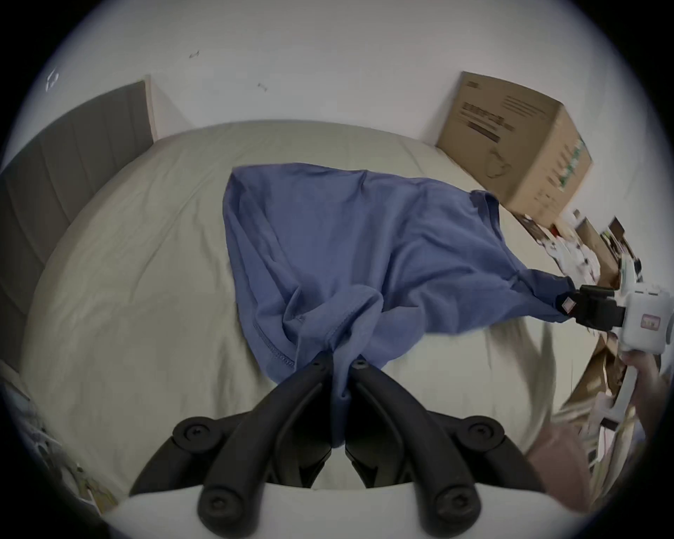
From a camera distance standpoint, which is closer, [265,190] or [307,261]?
[307,261]

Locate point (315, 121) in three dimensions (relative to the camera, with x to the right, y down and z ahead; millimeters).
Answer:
(-97, -654, 713)

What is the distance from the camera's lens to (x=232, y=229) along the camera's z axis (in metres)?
0.237

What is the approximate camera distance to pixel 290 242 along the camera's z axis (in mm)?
241

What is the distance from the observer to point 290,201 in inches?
11.06

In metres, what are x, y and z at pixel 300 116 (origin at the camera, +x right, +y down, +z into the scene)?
(-0.171, -0.721, 0.743)

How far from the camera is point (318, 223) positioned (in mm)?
268

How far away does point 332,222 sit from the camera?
0.888ft

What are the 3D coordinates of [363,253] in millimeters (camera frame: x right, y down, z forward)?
(32, -21, 242)

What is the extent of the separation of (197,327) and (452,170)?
858 millimetres

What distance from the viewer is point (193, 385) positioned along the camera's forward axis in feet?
0.419

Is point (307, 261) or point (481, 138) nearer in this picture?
point (307, 261)

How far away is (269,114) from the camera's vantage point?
704mm

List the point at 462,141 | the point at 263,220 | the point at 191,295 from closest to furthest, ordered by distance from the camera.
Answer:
the point at 191,295 < the point at 263,220 < the point at 462,141

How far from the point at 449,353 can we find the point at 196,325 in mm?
269

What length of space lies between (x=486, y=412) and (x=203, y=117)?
1.295 m

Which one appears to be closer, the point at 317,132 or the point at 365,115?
the point at 317,132

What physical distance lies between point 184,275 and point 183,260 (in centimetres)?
2.4

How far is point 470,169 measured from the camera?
0.693 m

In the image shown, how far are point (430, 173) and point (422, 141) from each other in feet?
2.000

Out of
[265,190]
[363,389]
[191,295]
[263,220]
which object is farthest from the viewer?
[265,190]

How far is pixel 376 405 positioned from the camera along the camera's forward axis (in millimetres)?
62

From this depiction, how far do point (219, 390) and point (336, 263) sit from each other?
0.180 m
